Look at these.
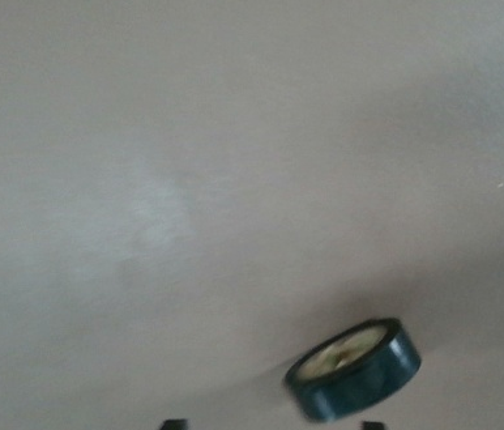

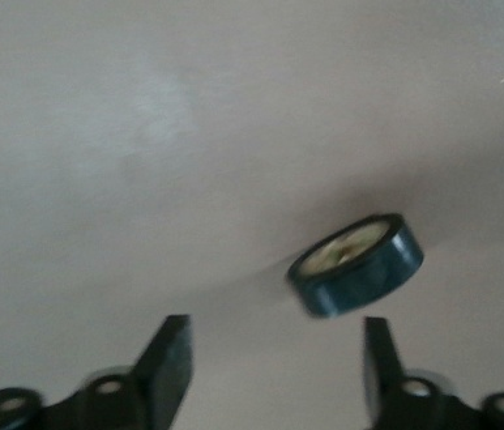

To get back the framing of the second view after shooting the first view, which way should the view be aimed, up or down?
down
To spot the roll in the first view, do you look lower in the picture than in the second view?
yes
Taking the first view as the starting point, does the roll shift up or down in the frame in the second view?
up
